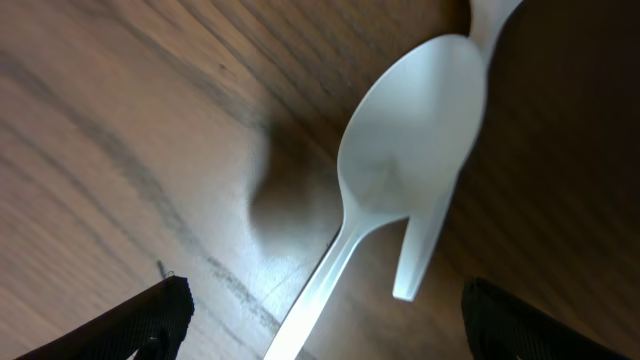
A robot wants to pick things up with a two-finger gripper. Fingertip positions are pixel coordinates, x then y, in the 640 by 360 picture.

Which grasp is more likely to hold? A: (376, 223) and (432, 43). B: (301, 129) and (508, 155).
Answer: B

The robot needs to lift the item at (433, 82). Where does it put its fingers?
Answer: [[311, 122], [496, 158]]

